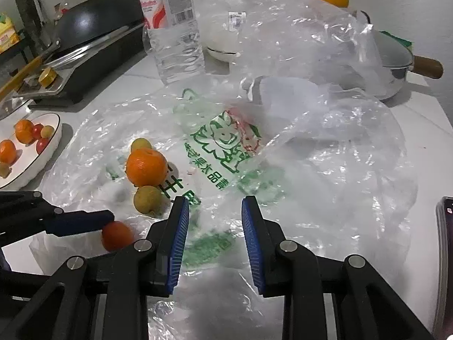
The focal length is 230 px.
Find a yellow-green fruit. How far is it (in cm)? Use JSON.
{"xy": [148, 196], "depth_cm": 18.0}
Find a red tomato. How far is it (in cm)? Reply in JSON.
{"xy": [43, 143], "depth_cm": 26.8}
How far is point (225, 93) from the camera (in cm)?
20.1
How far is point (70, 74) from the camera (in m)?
0.338
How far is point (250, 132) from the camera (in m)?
0.210
